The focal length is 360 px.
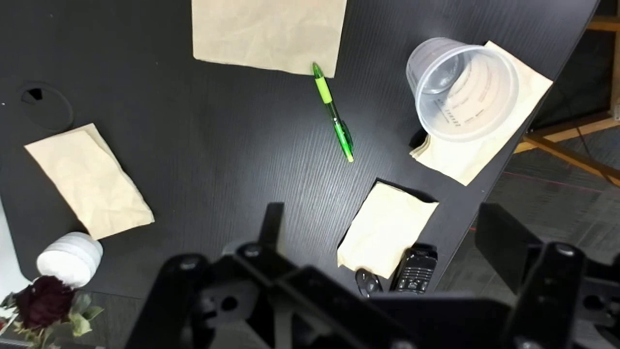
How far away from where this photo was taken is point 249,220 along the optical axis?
0.547 metres

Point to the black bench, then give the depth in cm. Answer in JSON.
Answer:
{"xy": [233, 120], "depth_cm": 46.2}

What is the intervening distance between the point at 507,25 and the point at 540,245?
14.36 inches

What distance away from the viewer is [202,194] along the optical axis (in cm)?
52.3

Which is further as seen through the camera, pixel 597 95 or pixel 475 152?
pixel 597 95

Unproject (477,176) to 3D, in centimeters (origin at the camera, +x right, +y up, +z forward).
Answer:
(23.4, -0.1, 50.5)

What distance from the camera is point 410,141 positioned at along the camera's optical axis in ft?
1.560

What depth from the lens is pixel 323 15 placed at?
1.297 ft

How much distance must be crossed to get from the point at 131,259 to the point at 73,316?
114mm

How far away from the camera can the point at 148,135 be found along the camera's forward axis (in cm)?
47.5

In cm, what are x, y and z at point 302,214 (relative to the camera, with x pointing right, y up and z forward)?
(-1.6, -5.9, 54.0)

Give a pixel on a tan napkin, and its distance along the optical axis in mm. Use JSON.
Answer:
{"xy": [266, 33], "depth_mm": 407}

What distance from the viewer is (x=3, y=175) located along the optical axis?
510 millimetres

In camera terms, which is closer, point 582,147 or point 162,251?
point 162,251

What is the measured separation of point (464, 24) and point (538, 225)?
159.1cm

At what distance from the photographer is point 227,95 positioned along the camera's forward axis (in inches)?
17.51

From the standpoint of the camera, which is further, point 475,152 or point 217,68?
point 475,152

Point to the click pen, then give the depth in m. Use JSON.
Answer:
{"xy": [332, 111], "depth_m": 0.448}

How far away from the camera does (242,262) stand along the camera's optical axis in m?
0.110

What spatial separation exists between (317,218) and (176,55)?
0.970ft
